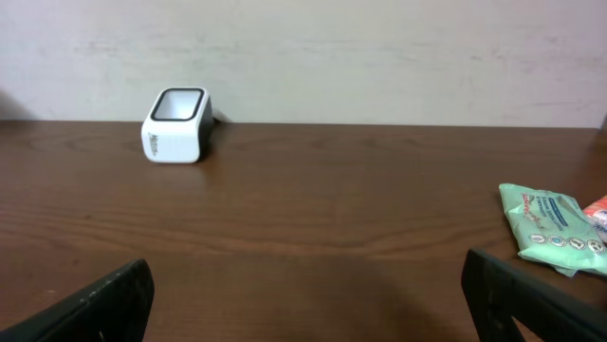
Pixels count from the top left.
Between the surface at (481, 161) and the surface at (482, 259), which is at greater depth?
I'd go with the surface at (481, 161).
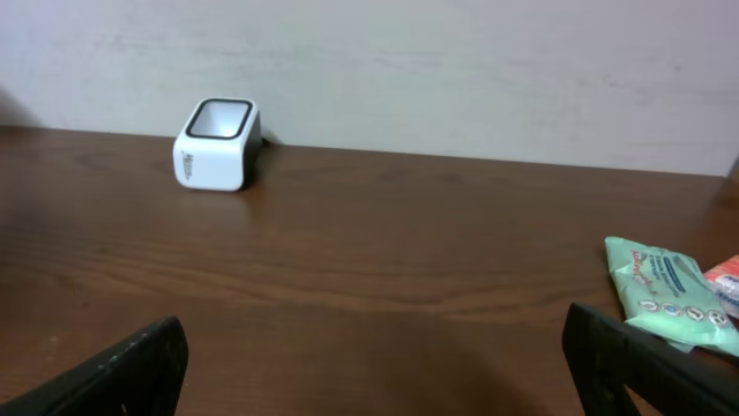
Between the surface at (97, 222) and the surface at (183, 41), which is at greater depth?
I'd go with the surface at (183, 41).
